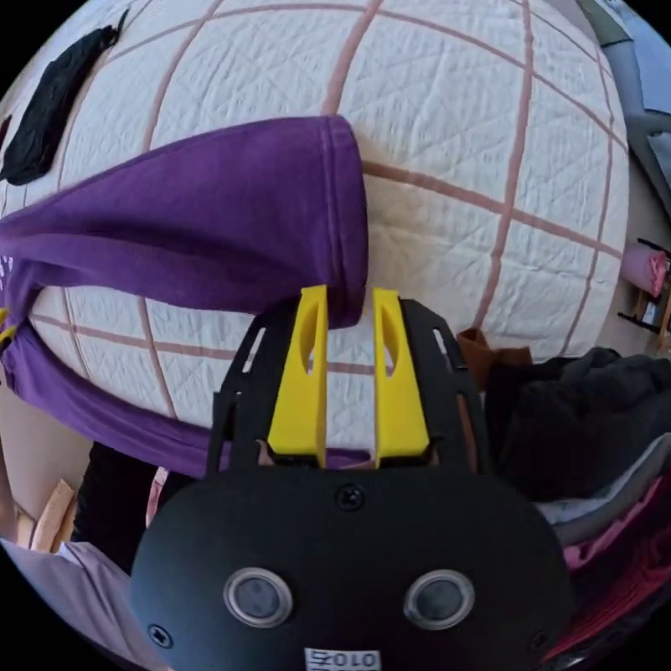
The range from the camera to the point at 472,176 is 148 mm.
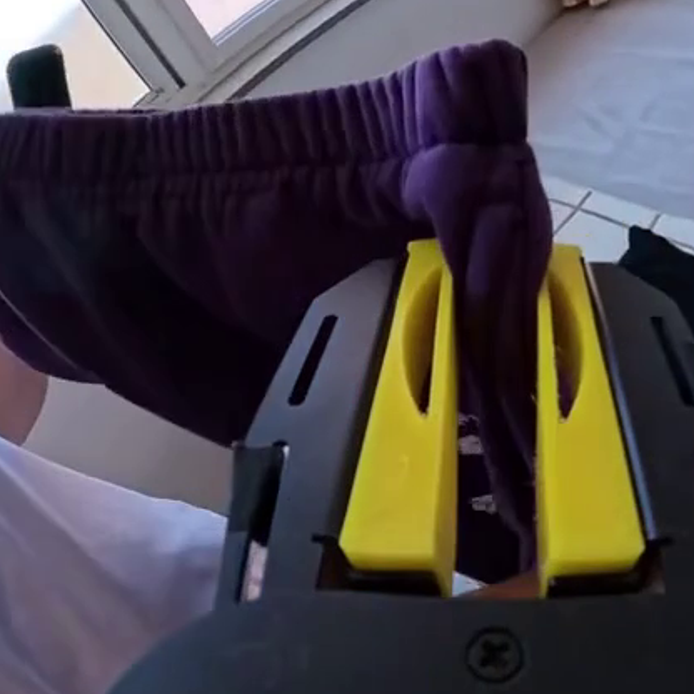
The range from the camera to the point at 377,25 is 1277 mm.
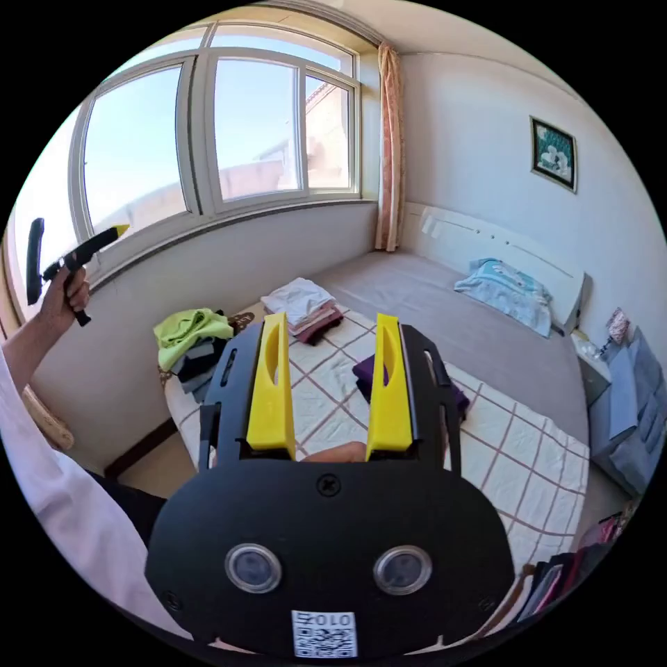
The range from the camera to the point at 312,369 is 735 mm.
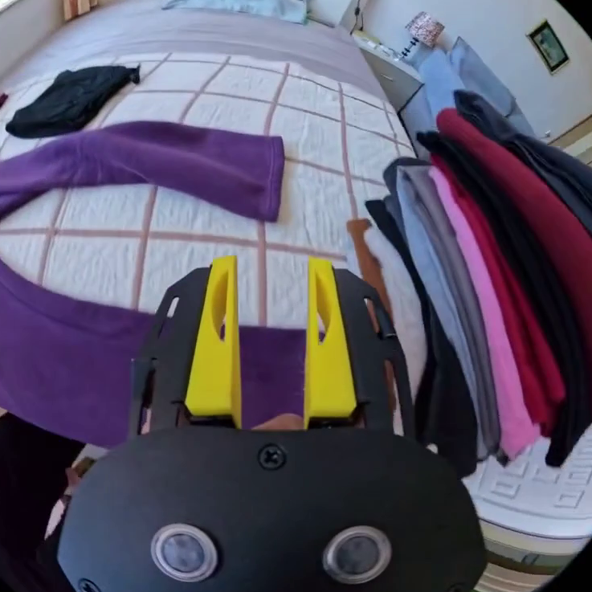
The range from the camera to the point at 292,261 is 327 mm.
